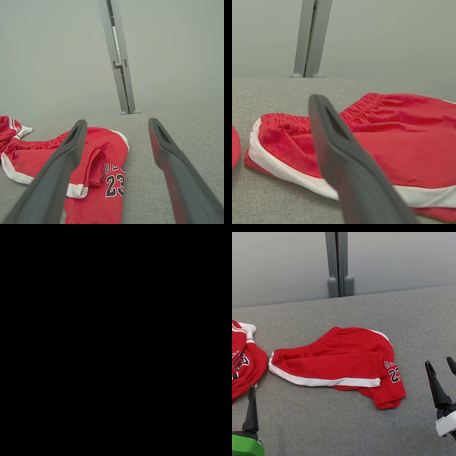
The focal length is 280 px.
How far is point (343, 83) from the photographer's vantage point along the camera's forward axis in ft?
1.661

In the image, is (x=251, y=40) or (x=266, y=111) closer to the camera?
(x=266, y=111)

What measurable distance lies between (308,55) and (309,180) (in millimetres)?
592

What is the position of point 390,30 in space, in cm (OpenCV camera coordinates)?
(12.6, -23.1, 84.7)

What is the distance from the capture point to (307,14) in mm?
734

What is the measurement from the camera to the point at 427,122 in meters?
0.371

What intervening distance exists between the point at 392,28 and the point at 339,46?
15.4 centimetres

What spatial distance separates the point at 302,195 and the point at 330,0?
596mm

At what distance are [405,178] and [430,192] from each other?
22mm

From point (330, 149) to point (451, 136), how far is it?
263 mm

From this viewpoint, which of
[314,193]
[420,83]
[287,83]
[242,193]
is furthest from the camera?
[420,83]

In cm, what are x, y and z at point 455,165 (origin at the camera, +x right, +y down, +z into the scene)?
(9.5, 4.7, 29.9)

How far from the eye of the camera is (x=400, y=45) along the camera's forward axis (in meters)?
0.886

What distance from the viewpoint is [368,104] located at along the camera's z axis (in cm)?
38.3

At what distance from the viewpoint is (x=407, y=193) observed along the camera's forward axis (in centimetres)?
27.1

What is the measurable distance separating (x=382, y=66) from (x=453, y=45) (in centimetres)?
21.4

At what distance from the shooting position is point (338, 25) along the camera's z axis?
0.782 m

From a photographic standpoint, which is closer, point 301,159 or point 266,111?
point 301,159

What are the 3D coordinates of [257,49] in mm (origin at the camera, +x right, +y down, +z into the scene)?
(-226, -172, 729)

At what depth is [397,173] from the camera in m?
0.273

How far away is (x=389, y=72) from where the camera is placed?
3.030ft

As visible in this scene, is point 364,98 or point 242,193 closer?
point 242,193

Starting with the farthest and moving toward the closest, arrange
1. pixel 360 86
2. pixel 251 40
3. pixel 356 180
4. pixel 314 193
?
1. pixel 251 40
2. pixel 360 86
3. pixel 314 193
4. pixel 356 180
